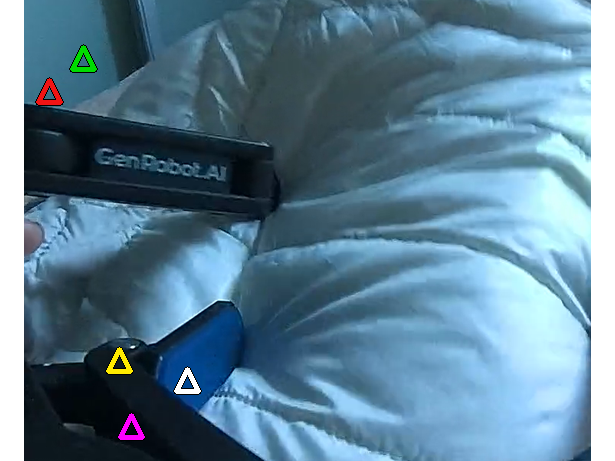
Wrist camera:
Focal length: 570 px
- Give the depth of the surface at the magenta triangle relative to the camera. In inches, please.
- around 3.1 inches
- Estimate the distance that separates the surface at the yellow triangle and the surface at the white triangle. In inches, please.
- around 0.9 inches
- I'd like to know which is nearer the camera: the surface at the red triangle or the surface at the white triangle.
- the surface at the white triangle
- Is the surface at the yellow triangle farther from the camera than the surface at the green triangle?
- nope
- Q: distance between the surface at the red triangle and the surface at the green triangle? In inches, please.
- around 3.1 inches
